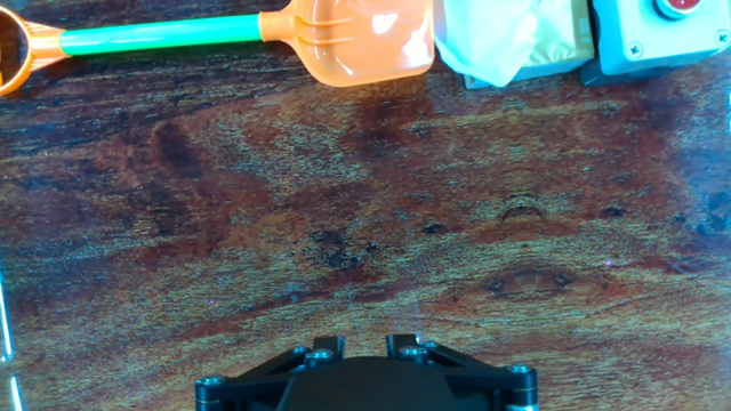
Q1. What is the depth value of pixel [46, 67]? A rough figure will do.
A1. Roughly 45 centimetres from the viewpoint.

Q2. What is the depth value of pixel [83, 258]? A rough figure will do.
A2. Roughly 45 centimetres from the viewpoint.

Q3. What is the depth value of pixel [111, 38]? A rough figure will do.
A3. Roughly 43 centimetres from the viewpoint.

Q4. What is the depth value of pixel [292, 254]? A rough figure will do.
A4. Roughly 45 centimetres from the viewpoint.

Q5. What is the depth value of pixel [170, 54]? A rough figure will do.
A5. Roughly 45 centimetres from the viewpoint.

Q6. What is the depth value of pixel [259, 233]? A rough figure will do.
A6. Roughly 45 centimetres from the viewpoint.

